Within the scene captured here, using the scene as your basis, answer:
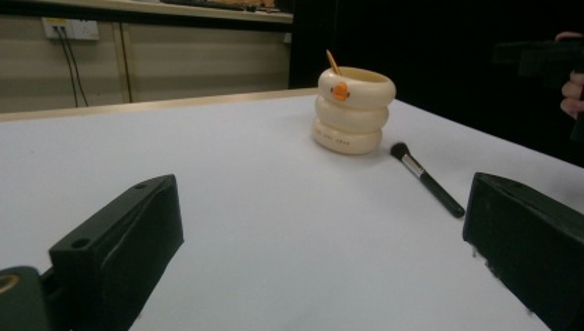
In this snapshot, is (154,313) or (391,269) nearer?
(154,313)

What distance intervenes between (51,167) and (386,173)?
0.367 meters

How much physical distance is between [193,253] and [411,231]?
0.195 m

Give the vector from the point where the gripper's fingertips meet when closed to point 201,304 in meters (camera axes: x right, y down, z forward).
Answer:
(-0.067, 0.081, 0.077)

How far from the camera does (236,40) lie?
167.4 centimetres

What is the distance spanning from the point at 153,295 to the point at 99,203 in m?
0.116

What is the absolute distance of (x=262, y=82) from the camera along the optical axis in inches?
75.33

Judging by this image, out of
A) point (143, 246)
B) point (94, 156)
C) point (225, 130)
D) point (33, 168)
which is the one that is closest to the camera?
point (143, 246)

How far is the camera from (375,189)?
0.339m

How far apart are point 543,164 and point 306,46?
1.268 meters

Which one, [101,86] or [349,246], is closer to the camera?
[349,246]

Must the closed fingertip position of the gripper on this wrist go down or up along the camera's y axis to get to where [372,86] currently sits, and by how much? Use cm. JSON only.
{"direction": "up", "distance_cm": 10.4}

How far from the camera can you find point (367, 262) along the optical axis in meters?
0.240

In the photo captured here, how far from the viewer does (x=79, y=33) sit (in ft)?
3.942

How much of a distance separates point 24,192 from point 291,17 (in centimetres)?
152.3

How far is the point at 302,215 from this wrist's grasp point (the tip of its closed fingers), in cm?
17.2

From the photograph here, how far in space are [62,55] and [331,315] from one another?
4.903 ft

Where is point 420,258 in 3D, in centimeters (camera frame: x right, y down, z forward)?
(10.9, 7.8, 25.2)

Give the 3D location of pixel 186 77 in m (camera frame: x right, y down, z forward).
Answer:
(-0.564, -0.470, 1.592)

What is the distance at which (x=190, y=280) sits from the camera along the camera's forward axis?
0.671 feet

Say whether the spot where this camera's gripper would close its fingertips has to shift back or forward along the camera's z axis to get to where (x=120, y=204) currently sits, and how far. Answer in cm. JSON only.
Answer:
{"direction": "back", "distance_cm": 4.4}

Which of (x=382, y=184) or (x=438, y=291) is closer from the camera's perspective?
(x=438, y=291)

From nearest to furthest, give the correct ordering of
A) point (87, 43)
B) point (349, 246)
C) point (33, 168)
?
point (349, 246), point (33, 168), point (87, 43)

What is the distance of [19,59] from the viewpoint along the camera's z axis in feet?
3.723

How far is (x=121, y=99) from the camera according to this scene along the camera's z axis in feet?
4.722

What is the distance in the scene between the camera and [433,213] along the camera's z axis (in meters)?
0.312

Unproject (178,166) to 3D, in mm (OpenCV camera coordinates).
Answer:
(-125, 0, 328)
